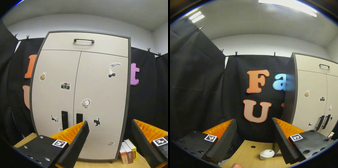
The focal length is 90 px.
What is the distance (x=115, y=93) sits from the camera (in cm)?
39.8

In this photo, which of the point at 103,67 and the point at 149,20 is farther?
the point at 149,20

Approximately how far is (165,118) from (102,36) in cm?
112.8

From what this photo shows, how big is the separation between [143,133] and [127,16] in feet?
8.012

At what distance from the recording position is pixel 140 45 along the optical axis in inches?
58.13

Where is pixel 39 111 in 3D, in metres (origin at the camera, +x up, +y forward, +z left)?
(-0.160, 0.413, 0.245)

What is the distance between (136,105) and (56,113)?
823mm

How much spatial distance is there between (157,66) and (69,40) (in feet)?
3.823

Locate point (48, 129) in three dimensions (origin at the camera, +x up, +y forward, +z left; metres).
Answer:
(-0.272, 0.402, 0.214)

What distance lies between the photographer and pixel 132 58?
90.7 centimetres

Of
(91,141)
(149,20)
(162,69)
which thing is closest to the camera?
(91,141)

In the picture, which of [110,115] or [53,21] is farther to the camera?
[53,21]

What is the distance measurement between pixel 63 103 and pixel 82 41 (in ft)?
1.236

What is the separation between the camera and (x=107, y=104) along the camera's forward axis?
39.7 cm

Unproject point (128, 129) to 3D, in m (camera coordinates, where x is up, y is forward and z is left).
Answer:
(-0.600, 0.802, -0.458)

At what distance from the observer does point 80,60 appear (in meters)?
0.424

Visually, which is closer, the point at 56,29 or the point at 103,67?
the point at 103,67

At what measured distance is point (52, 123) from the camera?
404mm

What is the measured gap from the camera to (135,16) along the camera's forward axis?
122.4cm

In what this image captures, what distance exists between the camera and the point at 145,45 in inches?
58.18

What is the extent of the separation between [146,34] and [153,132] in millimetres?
2513

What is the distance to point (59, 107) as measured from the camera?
409 millimetres

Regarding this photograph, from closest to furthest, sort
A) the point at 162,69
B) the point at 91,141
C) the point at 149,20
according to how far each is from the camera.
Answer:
1. the point at 91,141
2. the point at 162,69
3. the point at 149,20
